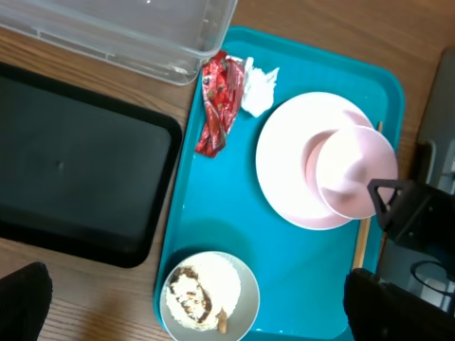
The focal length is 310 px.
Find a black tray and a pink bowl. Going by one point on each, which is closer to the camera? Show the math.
Black tray: pixel (41, 161), depth ≈ 37.7 cm
Pink bowl: pixel (356, 157), depth ≈ 43.5 cm
Compare the depths: 37.7 < 43.5
Answer: black tray
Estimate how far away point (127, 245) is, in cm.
39.6
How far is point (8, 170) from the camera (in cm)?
37.0
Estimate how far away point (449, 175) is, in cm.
40.7
